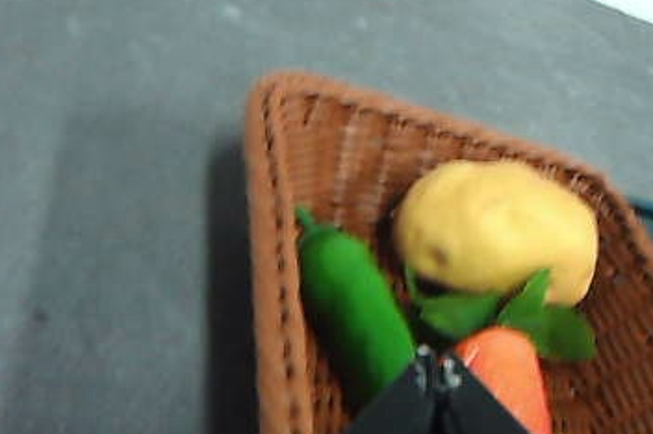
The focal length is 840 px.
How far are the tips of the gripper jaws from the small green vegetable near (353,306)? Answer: 0.17 m
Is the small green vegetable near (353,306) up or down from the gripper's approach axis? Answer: down
